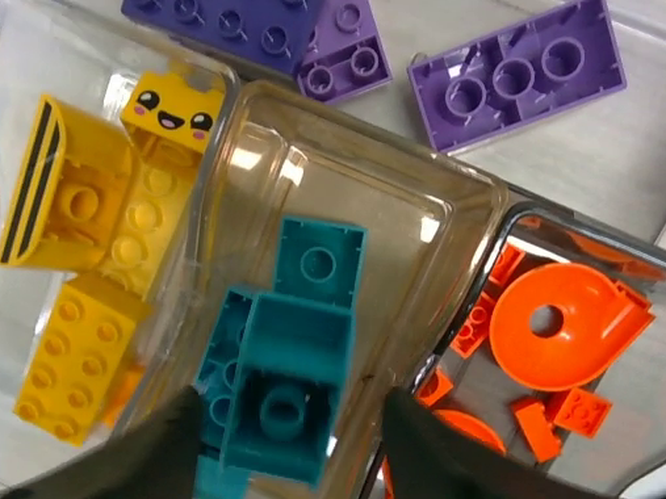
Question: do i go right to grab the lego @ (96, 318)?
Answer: No.

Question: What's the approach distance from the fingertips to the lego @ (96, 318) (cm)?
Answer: 4.8

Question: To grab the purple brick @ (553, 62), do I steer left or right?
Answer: right

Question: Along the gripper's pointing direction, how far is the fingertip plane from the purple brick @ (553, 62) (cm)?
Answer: 9.5

